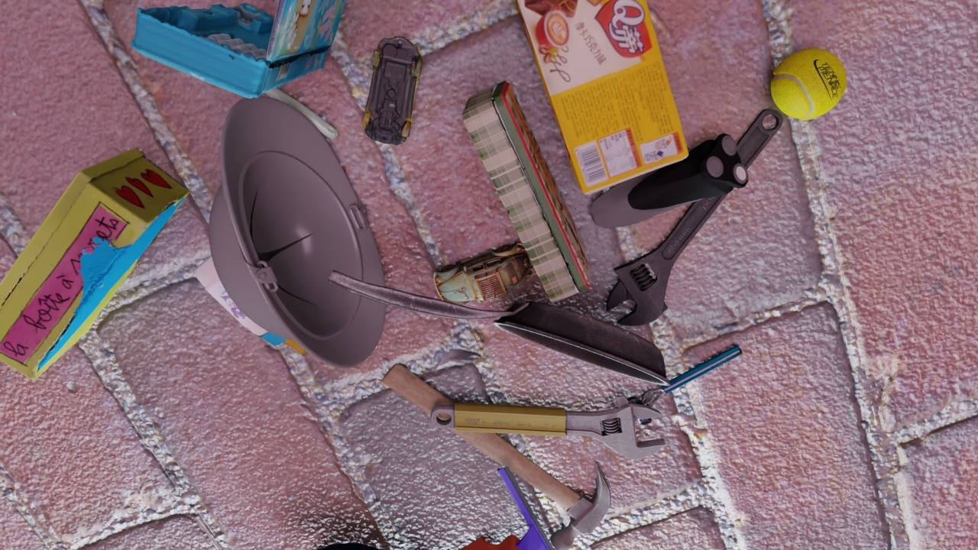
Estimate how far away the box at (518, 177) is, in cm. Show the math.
Endpoints: (481, 92), (575, 293)
Actual size ≈ 21.6 cm
Size in pixels = √((575 − 481)² + (293 − 92)²) = 222 px
Focal length ≈ 700 px
Depth = focal length × actual size / size in pixels = 700 × 21.6 / 222 = 68.1 cm
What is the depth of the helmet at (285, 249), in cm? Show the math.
Endpoints: (246, 98), (335, 366)
Actual size ≈ 27.8 cm
Size in pixels = √((335 − 246)² + (366 − 98)²) = 282 px
Depth = focal length × actual size / size in pixels = 700 × 27.8 / 282 = 69.0 cm
